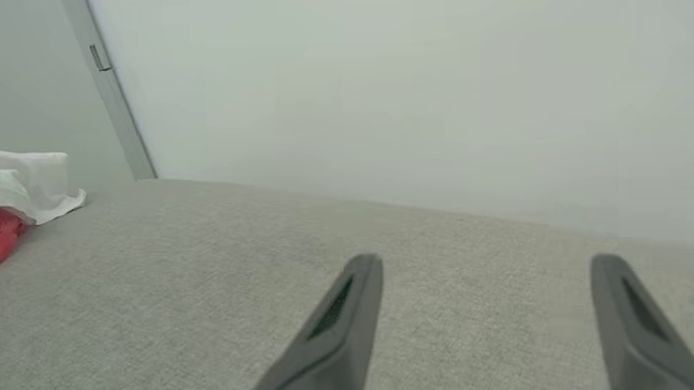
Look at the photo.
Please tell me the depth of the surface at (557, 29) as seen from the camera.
17.7 in
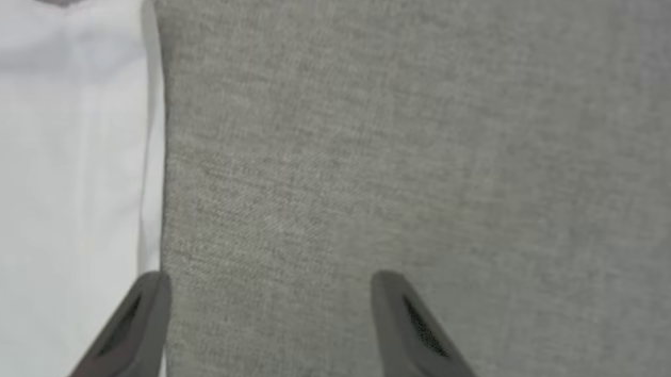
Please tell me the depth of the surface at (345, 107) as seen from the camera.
6.4 in
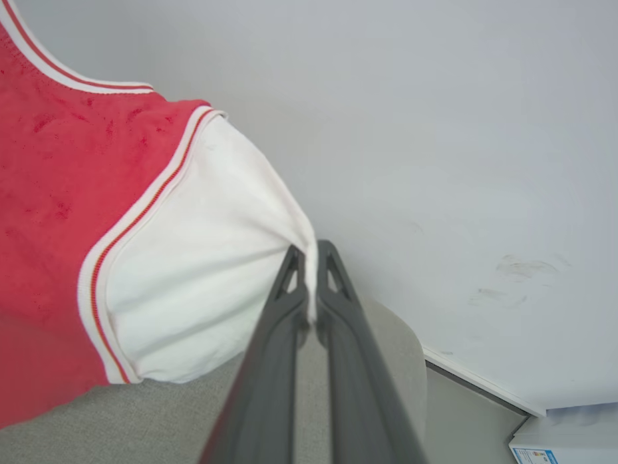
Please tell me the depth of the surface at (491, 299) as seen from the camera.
25.3 in
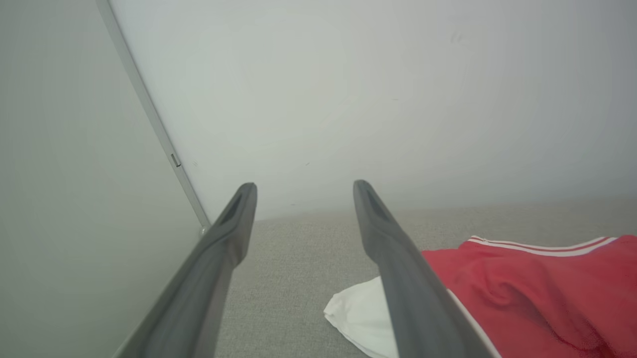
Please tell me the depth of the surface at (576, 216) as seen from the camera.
12.3 in
